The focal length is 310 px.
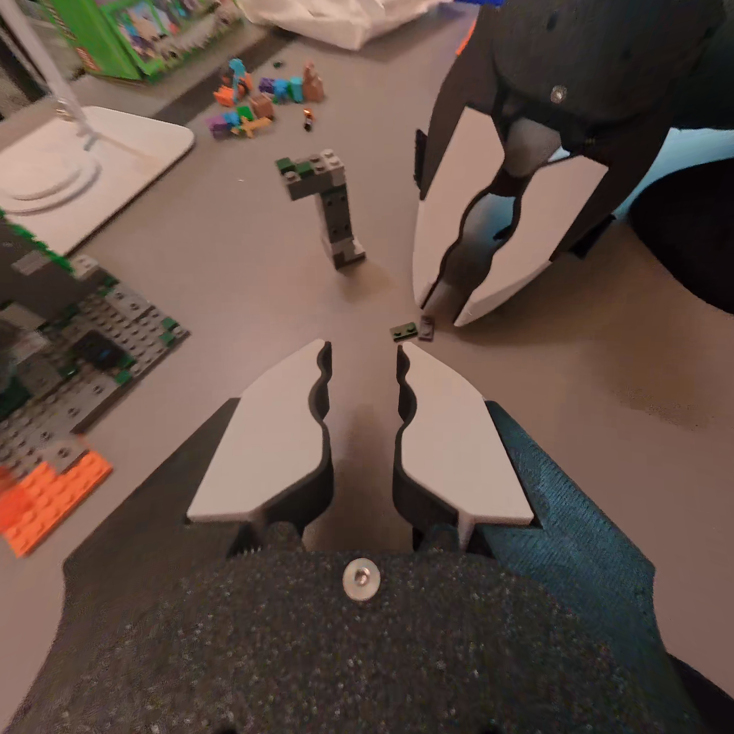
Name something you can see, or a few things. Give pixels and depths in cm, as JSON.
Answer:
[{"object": "orange plate", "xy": [43, 496], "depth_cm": 15.3}, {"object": "green box", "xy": [119, 39], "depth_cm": 31.5}, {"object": "grey table", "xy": [238, 278], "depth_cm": 21.8}, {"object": "white bag", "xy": [337, 20], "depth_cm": 34.0}]

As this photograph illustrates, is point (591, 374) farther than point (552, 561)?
Yes

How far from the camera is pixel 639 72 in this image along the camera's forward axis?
116 mm

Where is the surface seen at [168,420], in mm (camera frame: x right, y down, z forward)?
(-112, 30, 173)

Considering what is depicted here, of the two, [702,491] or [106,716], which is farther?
[702,491]

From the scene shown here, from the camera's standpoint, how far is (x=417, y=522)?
2.88 inches

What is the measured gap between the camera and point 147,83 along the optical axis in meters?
0.349

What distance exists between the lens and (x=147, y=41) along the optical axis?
33.2 cm

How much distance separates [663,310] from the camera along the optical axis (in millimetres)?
191

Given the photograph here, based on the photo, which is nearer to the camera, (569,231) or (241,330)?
(569,231)

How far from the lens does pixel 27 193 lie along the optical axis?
249mm

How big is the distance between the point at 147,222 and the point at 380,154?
8.02 inches

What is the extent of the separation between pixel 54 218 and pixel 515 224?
13.41 inches

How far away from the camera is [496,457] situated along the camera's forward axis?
0.075 m

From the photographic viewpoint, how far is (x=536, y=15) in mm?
119

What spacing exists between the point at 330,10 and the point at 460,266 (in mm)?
394

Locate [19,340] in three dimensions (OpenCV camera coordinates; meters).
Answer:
(-0.216, -0.016, 0.191)

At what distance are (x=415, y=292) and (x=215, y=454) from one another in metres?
0.138
